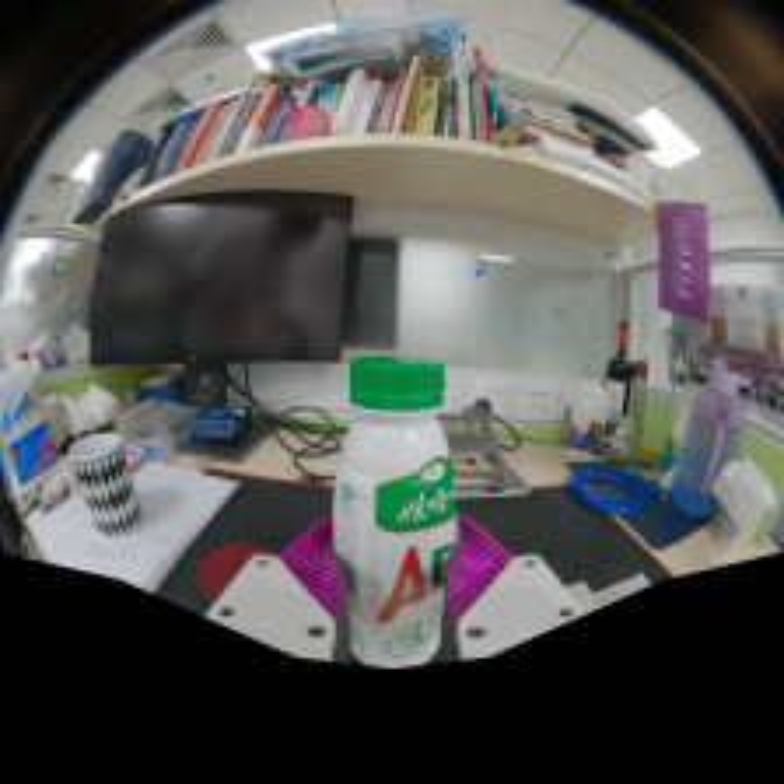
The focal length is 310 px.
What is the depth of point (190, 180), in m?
0.33
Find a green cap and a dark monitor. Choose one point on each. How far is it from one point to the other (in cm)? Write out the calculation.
Green cap: pixel (376, 383), depth ≈ 9.9 cm
Dark monitor: pixel (253, 274), depth ≈ 47.7 cm
Difference in the image plane ≈ 31.8 cm
Depth difference = 47.7 - 9.9 = 37.8 cm
Distance = √(difference in the image plane² + depth difference²) = √(31.8² + 37.8²) = 49.4 cm
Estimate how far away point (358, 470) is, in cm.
10.0
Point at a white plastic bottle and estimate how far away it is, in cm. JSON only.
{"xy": [393, 519], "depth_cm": 9.7}
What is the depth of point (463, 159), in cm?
33.6
